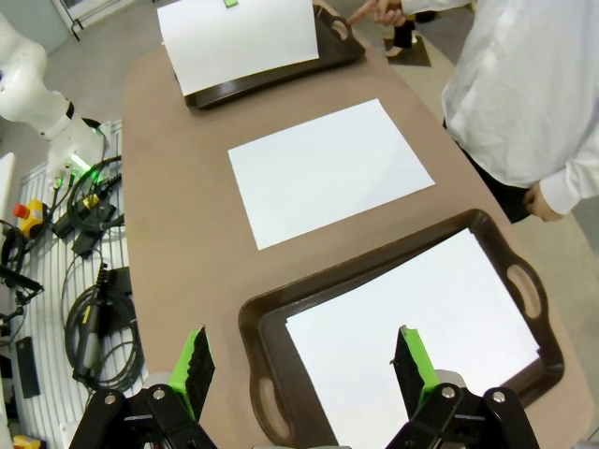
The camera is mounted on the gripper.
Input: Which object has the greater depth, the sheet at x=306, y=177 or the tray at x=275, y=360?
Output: The sheet
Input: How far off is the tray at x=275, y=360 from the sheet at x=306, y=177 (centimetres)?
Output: 29 centimetres
